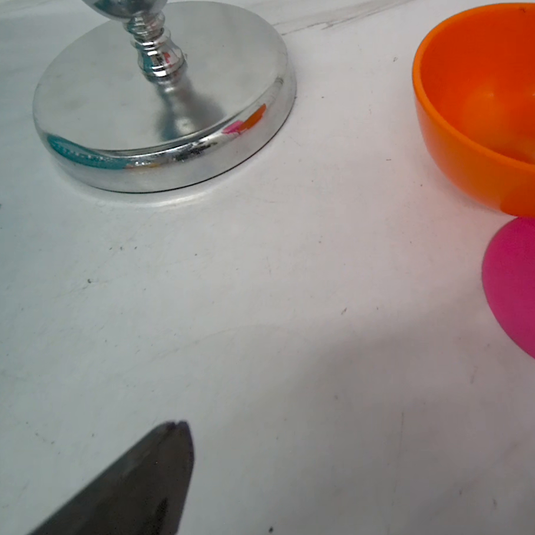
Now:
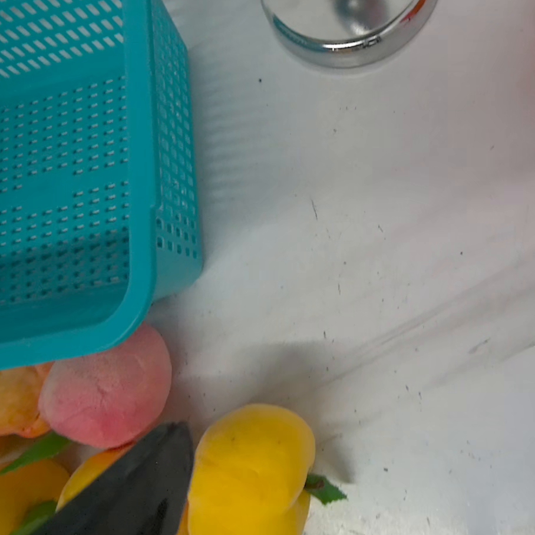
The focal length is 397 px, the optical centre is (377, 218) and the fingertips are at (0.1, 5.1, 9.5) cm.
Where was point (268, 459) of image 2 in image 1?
out of view
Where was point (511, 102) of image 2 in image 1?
[376, 245]
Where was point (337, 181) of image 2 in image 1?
[60, 373]
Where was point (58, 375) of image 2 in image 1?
out of view
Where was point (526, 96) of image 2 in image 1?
[397, 237]
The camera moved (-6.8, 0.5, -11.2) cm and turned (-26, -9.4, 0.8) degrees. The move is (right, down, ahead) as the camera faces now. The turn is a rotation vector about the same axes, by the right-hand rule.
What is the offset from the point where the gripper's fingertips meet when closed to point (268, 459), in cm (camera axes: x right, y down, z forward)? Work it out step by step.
Same point in image 1: out of view, so can't triangulate
Depth ≈ 21.7 cm
Right of the camera ≈ -6.0 cm
Down from the camera ≈ 12.3 cm
Offset = (right, down, depth) - fingertips = (-6.0, 12.3, 21.7) - (0.1, 5.1, 9.5) = (-6.1, 7.2, 12.2) cm
Between the fingers? no
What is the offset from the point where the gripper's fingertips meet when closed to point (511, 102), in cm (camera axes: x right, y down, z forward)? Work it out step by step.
Same point in image 1: (376, 245)
Lens distortion: small
Corrected for the turn = (376, 245) rotated by (26, 9.4, -0.8) degrees = (444, 55)
Shift in x = 444 - 511 = -67 px
Pixels from centre = 444 - 377 = 67 px
Depth = (focal length × move right - pixels from centre × move ahead) / shift = (397 × (-6.8) - 67 × (-11.2)) / (-67) = (-2699.6 - (-750.4)) / (-67) = -1949.2 / (-67) = 29.1 cm
Right of the camera ≈ 9.9 cm
Down from the camera ≈ -8.0 cm
Offset = (right, down, depth) - fingertips = (9.9, -8.0, 29.1) - (0.1, 5.1, 9.5) = (9.8, -13.1, 19.6) cm
Between the fingers? no
